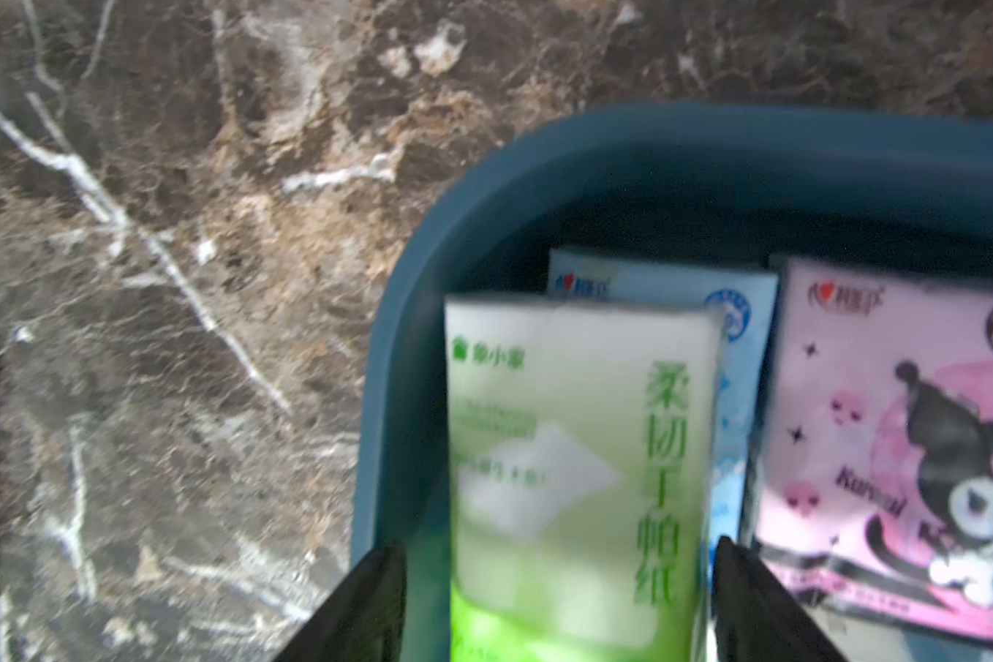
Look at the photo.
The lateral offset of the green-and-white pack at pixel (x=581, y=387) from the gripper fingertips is 0.2 in to the right.
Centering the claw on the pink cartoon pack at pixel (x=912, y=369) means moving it 2.7 in to the right and 1.3 in up.
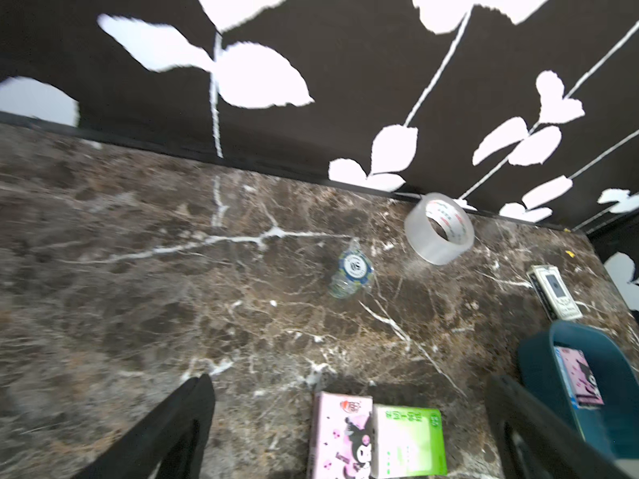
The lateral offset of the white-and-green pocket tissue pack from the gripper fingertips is 2.0 in to the right.
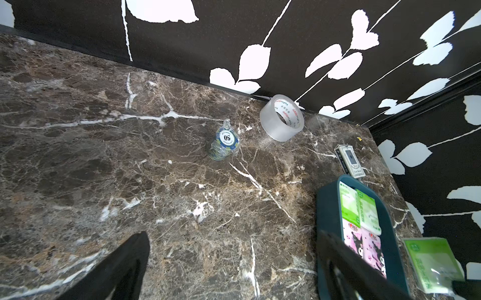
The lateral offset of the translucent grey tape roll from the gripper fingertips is 4.5 in to the right.
